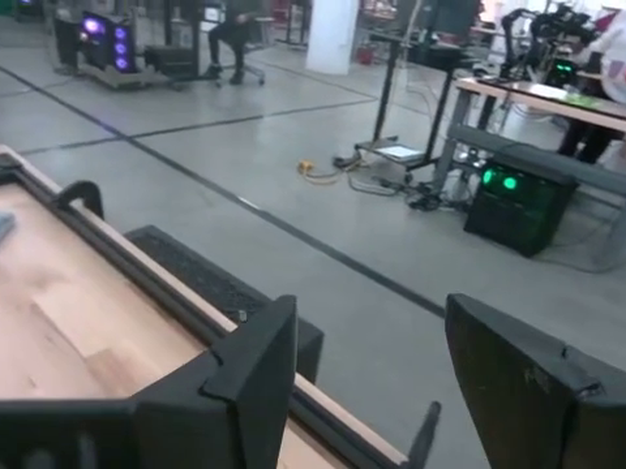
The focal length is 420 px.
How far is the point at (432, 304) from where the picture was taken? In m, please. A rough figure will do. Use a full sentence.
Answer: The depth of the point at (432, 304) is 2.0 metres.
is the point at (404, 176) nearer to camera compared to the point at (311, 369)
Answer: nope
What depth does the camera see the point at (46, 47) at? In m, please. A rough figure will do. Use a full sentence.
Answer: The distance between the lens and the point at (46, 47) is 5.3 metres.
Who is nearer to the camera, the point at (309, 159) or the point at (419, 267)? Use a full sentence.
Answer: For the point at (309, 159) versus the point at (419, 267), closer to the camera is the point at (419, 267).
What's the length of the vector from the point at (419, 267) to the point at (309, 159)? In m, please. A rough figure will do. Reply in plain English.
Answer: Straight-line distance, the point at (419, 267) to the point at (309, 159): 1.5 metres.
